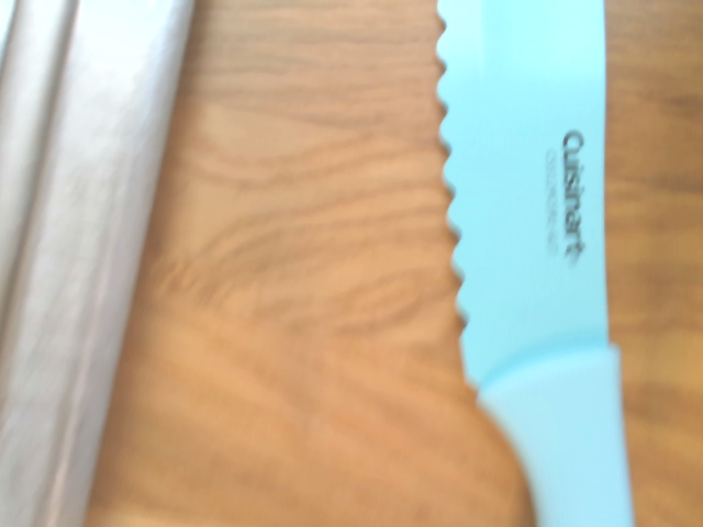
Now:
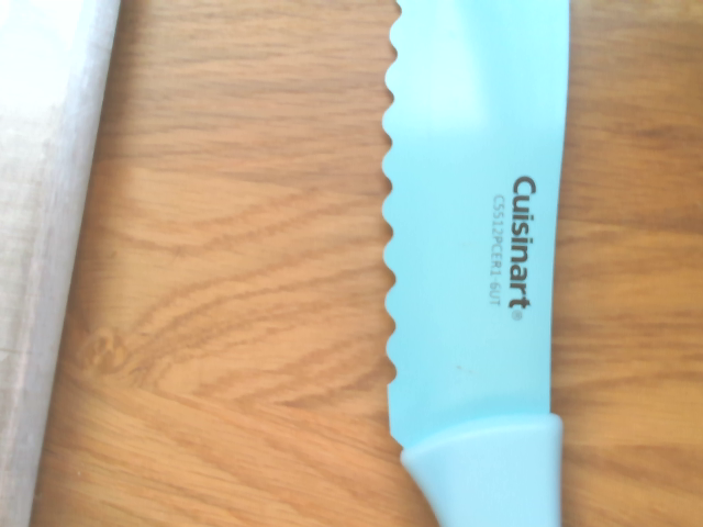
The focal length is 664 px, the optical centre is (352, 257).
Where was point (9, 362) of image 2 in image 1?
[97, 272]
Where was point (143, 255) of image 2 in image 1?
[213, 185]
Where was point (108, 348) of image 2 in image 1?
[178, 268]
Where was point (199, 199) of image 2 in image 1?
[266, 137]
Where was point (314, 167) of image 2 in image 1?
[372, 114]
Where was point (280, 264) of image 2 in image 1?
[337, 200]
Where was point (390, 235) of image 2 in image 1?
[441, 182]
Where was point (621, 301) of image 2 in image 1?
[639, 251]
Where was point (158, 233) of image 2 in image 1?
[228, 166]
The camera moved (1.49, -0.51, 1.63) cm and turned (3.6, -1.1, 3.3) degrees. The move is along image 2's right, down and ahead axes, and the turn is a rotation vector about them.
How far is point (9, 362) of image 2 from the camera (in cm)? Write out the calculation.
Same point in image 1: (97, 272)
Lens distortion: small
Corrected for the turn = (97, 272) rotated by (-3.6, 1.1, -3.3) degrees = (113, 328)
Parallax in x = 113 - 9 = 104 px
Pixels from centre = 113 - 352 = -239 px
Depth = (focal length * move right - pixels from centre * move ahead) / parallax = (664 * 1.49 - (-239) * 1.63) / 104 = (989.36 - (-389.57)) / 104 = 1378.93 / 104 = 13.3 cm
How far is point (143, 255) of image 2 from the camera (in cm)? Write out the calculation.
Same point in image 1: (213, 185)
Lens distortion: small
Corrected for the turn = (213, 185) rotated by (-3.6, 1.1, -3.3) degrees = (224, 235)
Parallax in x = 224 - 143 = 81 px
Pixels from centre = 224 - 352 = -128 px
Depth = (focal length * move right - pixels from centre * move ahead) / parallax = (664 * 1.49 - (-128) * 1.63) / 81 = (989.36 - (-208.64)) / 81 = 1198 / 81 = 14.8 cm
